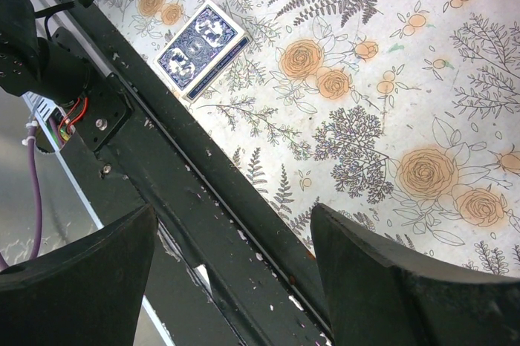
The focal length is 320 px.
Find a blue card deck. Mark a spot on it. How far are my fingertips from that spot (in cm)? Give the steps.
Where the fingertips would meet: at (233, 211), depth ~ 14.9 cm
Blue card deck: at (211, 39), depth ~ 32.2 cm
Forward = object depth - fingertip depth = 32.2 - 14.9 = 17.3 cm
Right of the fingertips ~ -2.3 cm
Down from the fingertips ~ -15.1 cm
Total distance = sqrt(forward**2 + right**2 + down**2) = sqrt(17.3**2 + (-2.3)**2 + (-15.1)**2) = 23.1 cm
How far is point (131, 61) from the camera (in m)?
0.392
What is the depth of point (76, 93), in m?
0.387
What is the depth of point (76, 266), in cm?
7.9
